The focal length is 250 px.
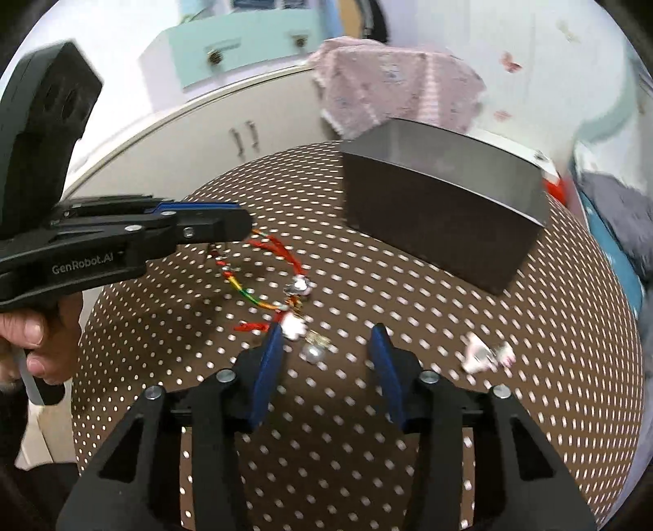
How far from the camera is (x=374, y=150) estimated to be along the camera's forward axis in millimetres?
192

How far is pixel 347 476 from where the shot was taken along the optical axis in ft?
0.29

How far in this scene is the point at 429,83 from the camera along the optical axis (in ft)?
2.07

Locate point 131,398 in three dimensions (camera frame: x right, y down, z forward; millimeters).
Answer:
(-131, 89, 115)

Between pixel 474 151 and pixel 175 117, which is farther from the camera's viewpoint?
pixel 175 117

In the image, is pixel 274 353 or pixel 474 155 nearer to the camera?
pixel 274 353

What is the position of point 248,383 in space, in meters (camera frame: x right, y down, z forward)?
(-0.026, 0.040, 0.077)

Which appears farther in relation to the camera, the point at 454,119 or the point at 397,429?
the point at 454,119

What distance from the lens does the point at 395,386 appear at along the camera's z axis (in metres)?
0.08

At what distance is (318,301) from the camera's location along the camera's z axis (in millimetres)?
157

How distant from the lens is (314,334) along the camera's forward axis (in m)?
0.14

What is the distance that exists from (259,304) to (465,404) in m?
0.13

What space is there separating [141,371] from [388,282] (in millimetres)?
181

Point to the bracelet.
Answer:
[249,296]

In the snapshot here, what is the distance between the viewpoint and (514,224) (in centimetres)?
11.0

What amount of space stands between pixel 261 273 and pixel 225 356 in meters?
0.06

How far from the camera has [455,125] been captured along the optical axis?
0.95 m
